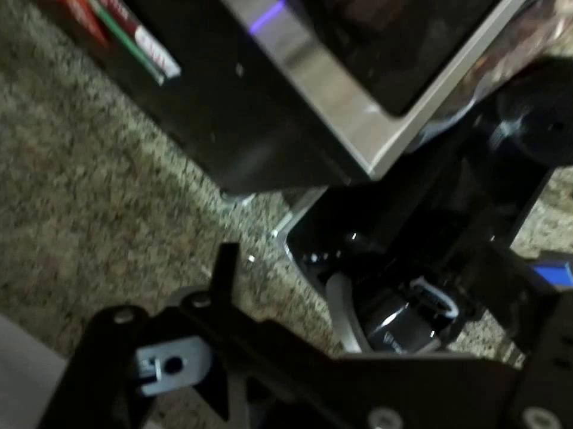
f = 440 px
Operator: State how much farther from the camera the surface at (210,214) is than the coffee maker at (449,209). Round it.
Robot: 8in
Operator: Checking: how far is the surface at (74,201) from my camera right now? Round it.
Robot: 22in
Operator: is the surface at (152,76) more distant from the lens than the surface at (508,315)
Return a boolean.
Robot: true
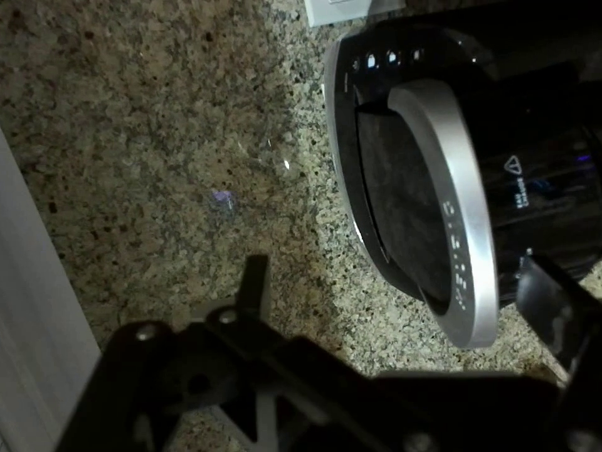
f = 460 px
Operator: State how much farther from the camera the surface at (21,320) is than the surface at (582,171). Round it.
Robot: 9in
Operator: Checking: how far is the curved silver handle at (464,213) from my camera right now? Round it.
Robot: 7in
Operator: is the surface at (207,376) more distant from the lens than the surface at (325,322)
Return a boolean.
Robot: false
